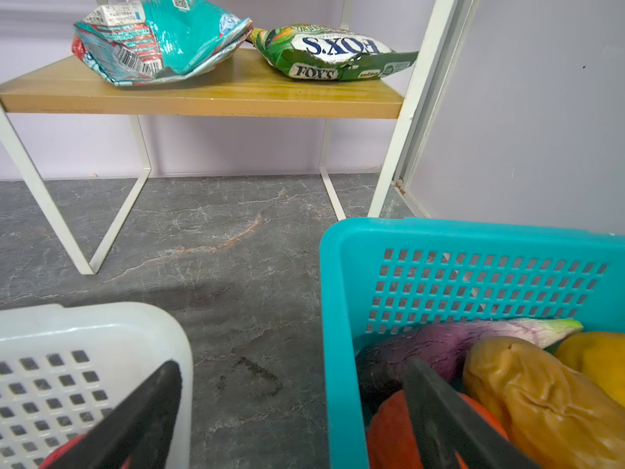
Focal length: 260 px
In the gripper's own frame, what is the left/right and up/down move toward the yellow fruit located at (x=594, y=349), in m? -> 0.197 m right / 0.056 m down.
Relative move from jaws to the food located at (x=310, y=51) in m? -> 0.017 m right / 0.109 m up / 0.181 m forward.
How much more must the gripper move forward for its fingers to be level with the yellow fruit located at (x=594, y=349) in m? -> Roughly 0.054 m.
